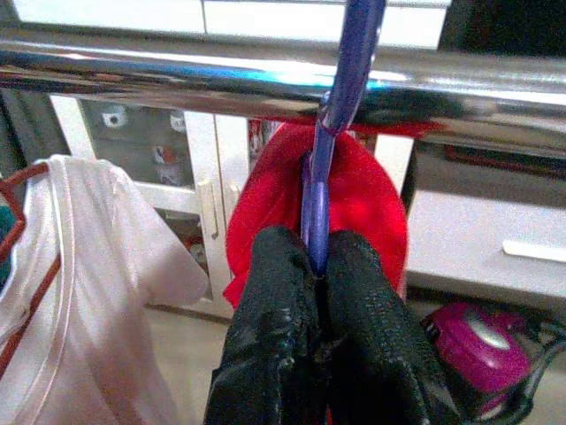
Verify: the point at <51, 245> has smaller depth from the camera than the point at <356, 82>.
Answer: no
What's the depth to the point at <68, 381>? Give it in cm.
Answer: approximately 32.4 cm
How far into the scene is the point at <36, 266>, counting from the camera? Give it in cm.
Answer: approximately 30.0 cm
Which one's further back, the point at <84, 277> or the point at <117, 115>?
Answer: the point at <117, 115>
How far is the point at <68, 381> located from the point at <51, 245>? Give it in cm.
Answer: approximately 12.5 cm
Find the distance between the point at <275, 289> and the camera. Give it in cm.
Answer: approximately 6.5 cm
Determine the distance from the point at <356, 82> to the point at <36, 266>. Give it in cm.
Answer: approximately 32.9 cm
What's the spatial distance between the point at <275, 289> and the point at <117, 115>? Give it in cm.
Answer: approximately 93.6 cm
